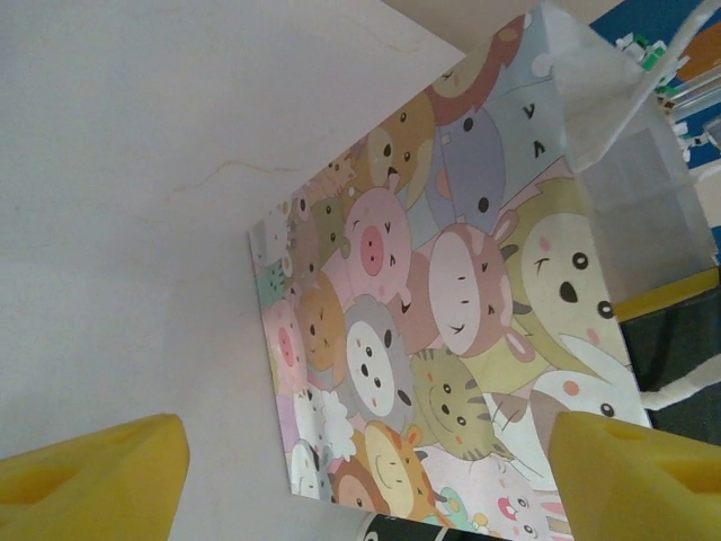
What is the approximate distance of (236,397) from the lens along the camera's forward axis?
0.332m

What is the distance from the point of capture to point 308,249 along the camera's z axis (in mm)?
295

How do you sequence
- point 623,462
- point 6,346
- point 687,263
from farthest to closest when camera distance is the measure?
point 6,346
point 687,263
point 623,462

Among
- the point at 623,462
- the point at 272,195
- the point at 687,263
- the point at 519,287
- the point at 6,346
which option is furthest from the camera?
the point at 272,195

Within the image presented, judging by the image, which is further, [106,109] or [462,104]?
[106,109]

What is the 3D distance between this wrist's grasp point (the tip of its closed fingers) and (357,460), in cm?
19.5

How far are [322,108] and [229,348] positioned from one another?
10.44 inches

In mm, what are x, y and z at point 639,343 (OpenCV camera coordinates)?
(89, 23, 140)

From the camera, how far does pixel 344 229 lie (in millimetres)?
260

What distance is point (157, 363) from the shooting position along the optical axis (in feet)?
1.002

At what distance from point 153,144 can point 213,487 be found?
258mm

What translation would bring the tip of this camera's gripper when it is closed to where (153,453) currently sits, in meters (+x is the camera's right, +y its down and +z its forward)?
(-0.040, -0.001, -0.013)

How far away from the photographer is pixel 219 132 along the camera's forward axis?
1.247 ft

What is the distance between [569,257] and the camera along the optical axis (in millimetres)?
155

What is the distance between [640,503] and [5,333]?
32.0 centimetres

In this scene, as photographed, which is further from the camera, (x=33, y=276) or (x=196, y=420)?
(x=196, y=420)

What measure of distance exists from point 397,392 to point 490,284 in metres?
0.086

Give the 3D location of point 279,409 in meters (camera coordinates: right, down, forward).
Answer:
(-0.063, 0.109, 0.344)

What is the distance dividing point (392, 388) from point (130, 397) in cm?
17.9

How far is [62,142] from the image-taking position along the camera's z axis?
0.305 metres

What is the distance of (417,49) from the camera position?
0.591 m

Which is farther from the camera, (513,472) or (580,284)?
(513,472)

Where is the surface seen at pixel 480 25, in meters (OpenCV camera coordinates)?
(0.171, -0.351, 0.631)

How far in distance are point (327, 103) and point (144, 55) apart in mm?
177

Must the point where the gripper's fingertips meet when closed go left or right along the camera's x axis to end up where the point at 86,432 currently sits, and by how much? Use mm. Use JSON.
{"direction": "left", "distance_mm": 172}

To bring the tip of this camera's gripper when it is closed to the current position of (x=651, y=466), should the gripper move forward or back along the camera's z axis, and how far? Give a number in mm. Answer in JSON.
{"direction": "back", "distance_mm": 27}

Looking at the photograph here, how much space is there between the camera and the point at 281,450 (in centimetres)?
34.3
